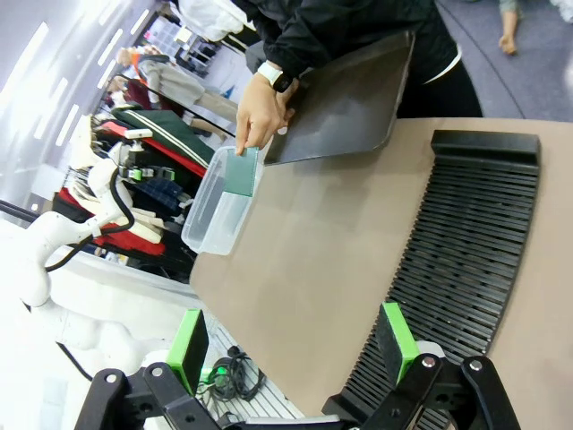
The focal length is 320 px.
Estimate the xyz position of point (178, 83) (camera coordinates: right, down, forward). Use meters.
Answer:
(-1.104, -1.413, 2.968)

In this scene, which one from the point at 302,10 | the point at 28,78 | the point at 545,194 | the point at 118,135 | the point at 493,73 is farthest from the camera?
the point at 28,78

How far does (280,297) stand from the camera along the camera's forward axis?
0.701m

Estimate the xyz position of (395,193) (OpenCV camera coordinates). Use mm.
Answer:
(192, -51, 552)

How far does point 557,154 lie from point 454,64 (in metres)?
0.354

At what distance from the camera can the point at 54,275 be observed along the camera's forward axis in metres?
1.588

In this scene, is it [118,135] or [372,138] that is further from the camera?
[118,135]

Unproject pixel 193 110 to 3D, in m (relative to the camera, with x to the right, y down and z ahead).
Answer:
(-1.035, -1.241, 3.352)

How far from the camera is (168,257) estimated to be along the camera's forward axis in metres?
2.351

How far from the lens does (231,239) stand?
934mm

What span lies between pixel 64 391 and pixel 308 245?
6.808 ft

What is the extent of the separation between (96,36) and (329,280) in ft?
19.556

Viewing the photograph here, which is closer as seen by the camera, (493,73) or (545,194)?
(545,194)

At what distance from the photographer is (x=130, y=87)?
10.171 ft

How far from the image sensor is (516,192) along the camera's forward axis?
1.167ft

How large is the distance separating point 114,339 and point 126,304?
1.160m

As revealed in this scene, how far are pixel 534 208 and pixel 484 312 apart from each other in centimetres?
15.1

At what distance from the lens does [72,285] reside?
1659 mm

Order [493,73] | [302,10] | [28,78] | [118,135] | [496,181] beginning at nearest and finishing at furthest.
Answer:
[496,181], [302,10], [493,73], [118,135], [28,78]

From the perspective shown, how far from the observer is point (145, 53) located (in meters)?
2.897

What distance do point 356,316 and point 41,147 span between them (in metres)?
5.925

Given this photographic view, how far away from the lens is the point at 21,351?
143.4 cm

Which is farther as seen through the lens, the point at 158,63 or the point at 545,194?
the point at 158,63
